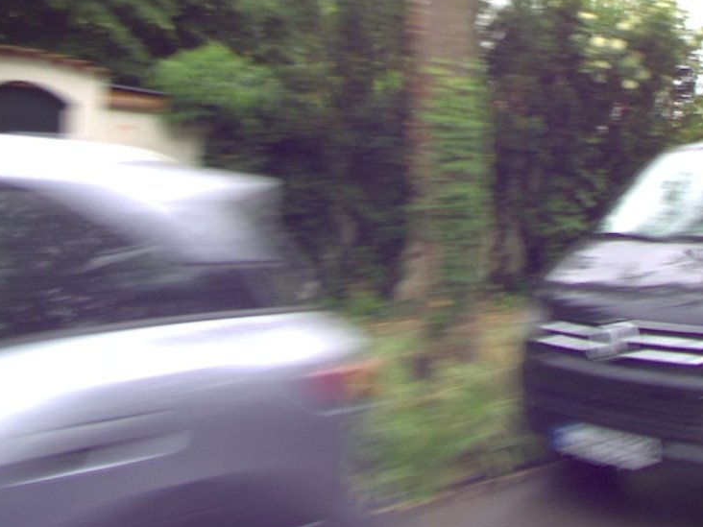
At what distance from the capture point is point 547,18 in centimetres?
1167

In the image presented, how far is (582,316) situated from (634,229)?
0.91m

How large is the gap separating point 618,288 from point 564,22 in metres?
9.11

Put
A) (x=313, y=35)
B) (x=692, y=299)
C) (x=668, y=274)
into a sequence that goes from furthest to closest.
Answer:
1. (x=313, y=35)
2. (x=668, y=274)
3. (x=692, y=299)

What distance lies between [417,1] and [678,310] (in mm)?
3091

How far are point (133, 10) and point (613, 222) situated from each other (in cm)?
1058

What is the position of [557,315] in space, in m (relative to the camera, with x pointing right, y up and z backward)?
(1.07, -0.25, -4.89)

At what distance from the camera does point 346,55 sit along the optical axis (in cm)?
988

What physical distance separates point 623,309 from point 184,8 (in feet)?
40.0

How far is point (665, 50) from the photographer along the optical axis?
12.4m

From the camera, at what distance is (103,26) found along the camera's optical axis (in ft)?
46.9

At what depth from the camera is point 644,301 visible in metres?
4.44

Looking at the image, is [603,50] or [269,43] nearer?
[603,50]

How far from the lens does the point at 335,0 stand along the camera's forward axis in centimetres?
1046

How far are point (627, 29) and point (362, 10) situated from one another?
3677 mm

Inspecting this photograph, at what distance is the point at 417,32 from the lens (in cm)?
642

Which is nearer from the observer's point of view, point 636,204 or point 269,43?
point 636,204

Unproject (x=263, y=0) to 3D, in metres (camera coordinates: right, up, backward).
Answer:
(-1.36, 3.98, -14.84)

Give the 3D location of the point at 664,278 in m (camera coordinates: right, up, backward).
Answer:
(1.48, -0.07, -4.45)

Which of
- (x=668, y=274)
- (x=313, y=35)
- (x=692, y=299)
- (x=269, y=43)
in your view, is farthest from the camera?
(x=269, y=43)

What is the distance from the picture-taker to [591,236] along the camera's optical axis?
222 inches

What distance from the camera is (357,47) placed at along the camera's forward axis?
1035 cm

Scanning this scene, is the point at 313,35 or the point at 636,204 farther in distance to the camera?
the point at 313,35
